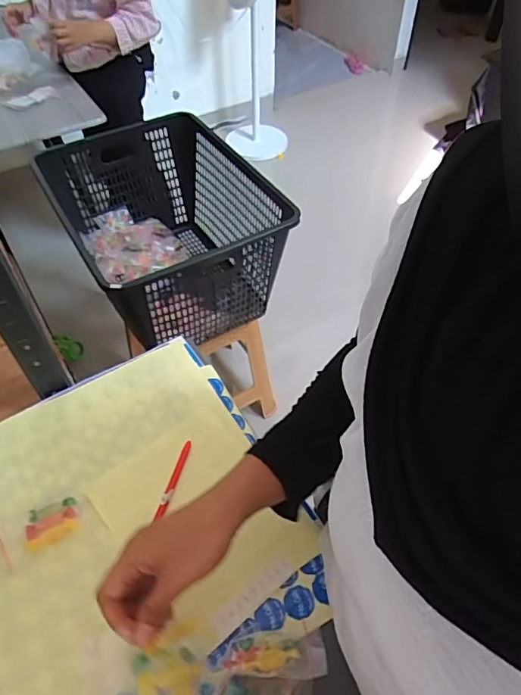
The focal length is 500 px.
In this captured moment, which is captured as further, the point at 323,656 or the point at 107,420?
the point at 107,420

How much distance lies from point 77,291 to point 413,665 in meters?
1.73

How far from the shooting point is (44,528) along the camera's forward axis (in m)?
0.50

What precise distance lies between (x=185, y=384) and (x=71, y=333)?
3.379 feet

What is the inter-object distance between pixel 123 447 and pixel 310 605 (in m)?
0.25

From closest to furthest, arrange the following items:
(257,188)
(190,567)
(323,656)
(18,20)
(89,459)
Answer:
1. (190,567)
2. (323,656)
3. (89,459)
4. (257,188)
5. (18,20)

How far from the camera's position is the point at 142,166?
1201 millimetres

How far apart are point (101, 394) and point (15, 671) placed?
0.28 metres

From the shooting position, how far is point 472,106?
2.13 m

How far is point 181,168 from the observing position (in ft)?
4.08

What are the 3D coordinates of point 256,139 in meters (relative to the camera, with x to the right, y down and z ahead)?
(-0.019, -0.942, 2.260)

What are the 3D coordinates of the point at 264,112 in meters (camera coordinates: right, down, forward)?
(0.019, -1.085, 2.301)

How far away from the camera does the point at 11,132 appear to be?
1148 millimetres

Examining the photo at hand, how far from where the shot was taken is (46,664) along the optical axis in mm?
429

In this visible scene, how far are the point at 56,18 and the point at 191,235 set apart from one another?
0.57 meters

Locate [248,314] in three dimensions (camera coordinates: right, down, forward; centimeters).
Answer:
(-2.7, -7.5, 112.8)

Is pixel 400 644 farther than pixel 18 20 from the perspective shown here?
No

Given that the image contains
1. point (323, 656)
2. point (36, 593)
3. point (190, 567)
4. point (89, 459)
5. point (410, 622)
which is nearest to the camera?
point (410, 622)

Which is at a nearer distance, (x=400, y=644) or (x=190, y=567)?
(x=400, y=644)

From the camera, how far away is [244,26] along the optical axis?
2.00m

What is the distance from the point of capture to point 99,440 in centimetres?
55.3

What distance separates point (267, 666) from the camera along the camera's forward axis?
1.363 ft

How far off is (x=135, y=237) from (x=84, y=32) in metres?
0.48
